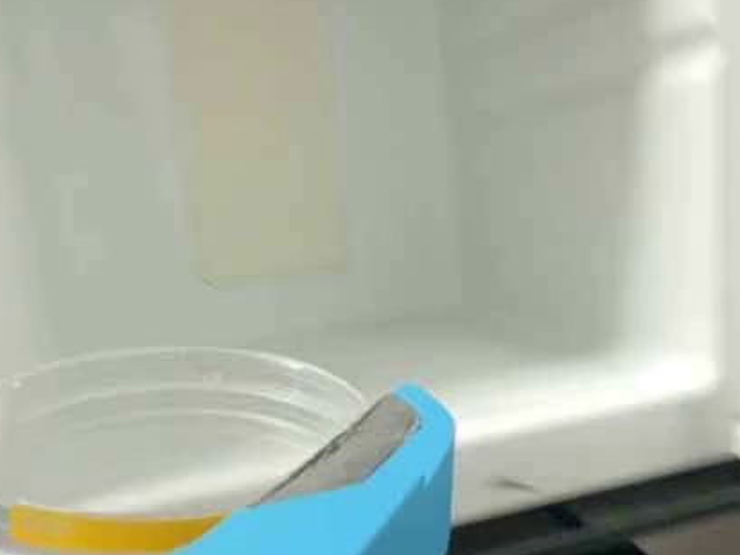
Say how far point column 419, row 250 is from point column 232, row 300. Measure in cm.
12.8
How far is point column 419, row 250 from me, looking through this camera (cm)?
54.6
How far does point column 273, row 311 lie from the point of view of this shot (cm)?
53.3
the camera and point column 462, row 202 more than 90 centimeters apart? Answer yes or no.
no
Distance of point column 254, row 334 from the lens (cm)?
53.1
